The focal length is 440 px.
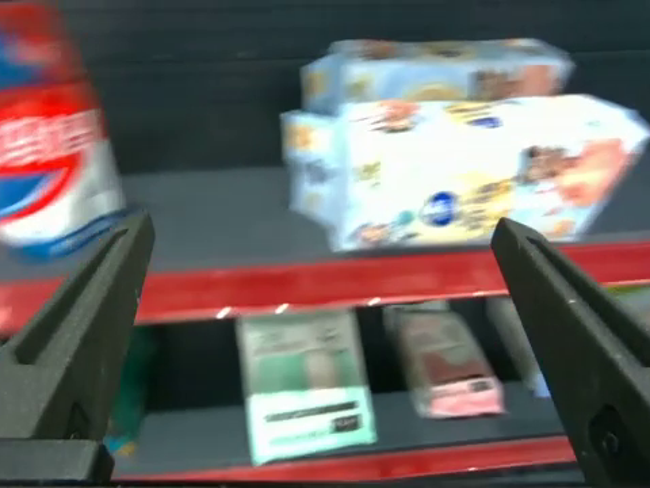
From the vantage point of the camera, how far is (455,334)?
0.73m

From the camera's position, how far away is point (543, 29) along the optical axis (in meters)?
0.57

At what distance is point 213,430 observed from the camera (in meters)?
0.61

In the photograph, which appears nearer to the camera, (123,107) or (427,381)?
(123,107)

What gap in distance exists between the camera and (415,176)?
0.31 metres

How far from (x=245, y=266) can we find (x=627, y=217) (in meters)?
0.35

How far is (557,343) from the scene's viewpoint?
101 mm

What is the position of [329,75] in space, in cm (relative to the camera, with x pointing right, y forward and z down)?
(0.4, 40.1, -14.9)

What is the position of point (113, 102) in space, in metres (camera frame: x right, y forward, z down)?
(-0.251, 0.518, -0.168)

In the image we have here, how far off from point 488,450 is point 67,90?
0.67m

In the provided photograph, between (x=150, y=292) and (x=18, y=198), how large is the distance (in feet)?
0.37

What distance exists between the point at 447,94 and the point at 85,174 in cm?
30.9

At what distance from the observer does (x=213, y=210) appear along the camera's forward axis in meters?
0.38

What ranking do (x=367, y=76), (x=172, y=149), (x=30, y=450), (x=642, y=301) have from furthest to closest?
1. (x=642, y=301)
2. (x=172, y=149)
3. (x=367, y=76)
4. (x=30, y=450)

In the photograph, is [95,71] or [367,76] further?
[95,71]

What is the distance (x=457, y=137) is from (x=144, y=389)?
1.788ft

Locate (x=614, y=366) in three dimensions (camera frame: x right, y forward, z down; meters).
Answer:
(0.051, 0.083, 0.022)

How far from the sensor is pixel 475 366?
0.69 metres

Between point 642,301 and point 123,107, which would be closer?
point 123,107

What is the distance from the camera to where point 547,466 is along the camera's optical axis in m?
0.70

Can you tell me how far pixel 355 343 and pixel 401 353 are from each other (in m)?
0.11

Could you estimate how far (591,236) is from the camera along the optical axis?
395 millimetres

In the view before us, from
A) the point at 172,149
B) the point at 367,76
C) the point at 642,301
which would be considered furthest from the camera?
the point at 642,301
